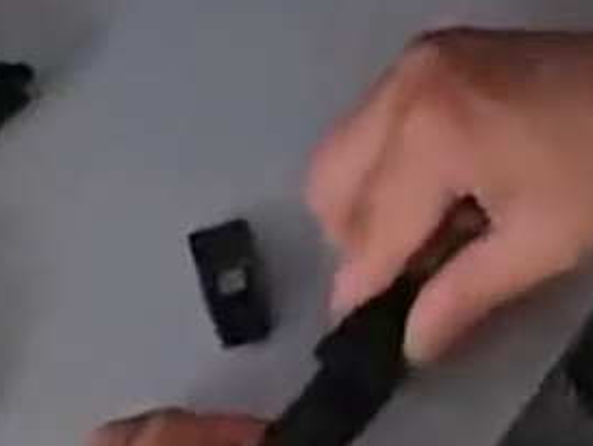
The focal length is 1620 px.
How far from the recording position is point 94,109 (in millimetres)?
536

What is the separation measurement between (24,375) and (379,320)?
0.110 meters

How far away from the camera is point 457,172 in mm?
421

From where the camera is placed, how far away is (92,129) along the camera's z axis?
0.533m

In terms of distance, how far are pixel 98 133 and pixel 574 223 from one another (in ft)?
0.581

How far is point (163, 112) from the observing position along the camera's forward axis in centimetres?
54.2

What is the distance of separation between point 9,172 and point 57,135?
0.067 ft

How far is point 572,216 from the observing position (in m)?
0.424

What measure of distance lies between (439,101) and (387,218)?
0.036 m

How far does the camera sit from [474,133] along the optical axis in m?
0.417

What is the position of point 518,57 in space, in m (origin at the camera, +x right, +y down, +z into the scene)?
(0.059, -0.044, 0.430)

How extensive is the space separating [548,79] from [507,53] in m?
0.015

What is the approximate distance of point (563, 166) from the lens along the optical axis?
421mm

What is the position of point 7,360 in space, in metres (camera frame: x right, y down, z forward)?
(-0.085, 0.041, 0.489)

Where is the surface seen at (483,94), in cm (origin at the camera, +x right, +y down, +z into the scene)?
(4.8, -3.3, 41.6)

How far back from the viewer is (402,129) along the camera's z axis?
0.417 meters

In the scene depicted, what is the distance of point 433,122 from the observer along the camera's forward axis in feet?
1.362

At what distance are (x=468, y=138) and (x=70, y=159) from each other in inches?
6.27
